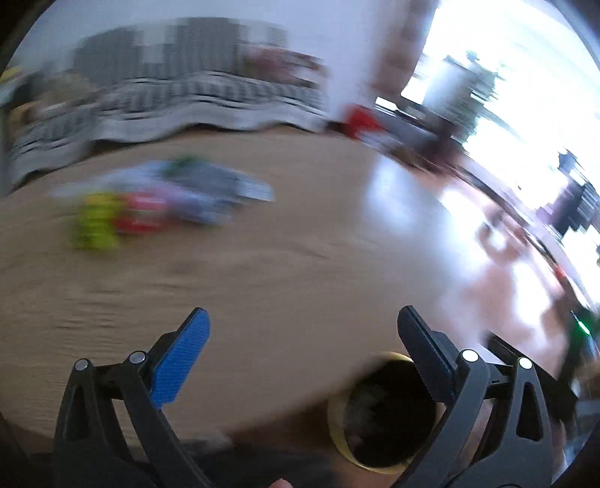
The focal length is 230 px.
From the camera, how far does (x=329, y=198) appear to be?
1.237 ft

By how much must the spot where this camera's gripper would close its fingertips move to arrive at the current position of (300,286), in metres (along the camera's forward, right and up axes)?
(0.114, 0.000, -0.011)

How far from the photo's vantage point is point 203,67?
3.316ft

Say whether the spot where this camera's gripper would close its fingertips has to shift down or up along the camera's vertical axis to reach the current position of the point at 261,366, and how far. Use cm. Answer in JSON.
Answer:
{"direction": "down", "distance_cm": 7.0}

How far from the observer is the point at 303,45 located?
4.551 ft

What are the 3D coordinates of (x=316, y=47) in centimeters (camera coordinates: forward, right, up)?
(144.4, 13.2, 168.3)

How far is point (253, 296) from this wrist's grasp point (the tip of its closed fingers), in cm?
10.5

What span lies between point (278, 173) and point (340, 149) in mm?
243

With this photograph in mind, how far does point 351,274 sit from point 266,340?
130 mm

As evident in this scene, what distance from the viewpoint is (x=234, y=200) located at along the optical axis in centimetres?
31.2

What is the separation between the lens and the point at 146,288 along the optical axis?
19.6cm

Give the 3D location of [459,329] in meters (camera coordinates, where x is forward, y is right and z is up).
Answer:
(0.242, 0.212, -0.115)

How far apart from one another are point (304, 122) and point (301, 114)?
50 mm

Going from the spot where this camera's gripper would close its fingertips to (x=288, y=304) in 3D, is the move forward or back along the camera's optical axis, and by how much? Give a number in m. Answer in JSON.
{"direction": "forward", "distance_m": 0.095}

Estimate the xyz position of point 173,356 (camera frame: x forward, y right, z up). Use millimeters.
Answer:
(71, -49, -43)

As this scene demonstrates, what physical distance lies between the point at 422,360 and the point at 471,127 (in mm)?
2904

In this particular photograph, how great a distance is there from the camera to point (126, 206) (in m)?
0.206

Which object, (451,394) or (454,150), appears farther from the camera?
(454,150)

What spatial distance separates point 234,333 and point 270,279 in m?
0.072

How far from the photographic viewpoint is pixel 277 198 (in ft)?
1.131

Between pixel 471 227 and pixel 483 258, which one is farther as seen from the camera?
pixel 471 227

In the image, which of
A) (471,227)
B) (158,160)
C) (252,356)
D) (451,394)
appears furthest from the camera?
(471,227)

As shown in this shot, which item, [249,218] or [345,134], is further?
[345,134]

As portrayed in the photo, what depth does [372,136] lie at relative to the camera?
2196 millimetres

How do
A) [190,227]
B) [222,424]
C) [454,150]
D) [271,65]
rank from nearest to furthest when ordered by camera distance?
[222,424] < [190,227] < [271,65] < [454,150]

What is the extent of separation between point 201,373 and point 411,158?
2.422 meters

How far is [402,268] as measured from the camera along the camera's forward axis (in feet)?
0.976
